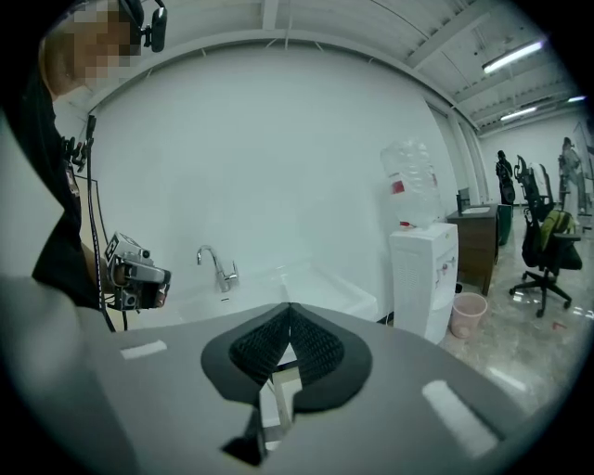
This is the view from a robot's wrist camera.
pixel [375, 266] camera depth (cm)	91
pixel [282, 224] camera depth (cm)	78
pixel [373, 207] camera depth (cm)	89
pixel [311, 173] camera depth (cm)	80
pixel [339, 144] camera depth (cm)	83
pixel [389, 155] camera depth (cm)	59
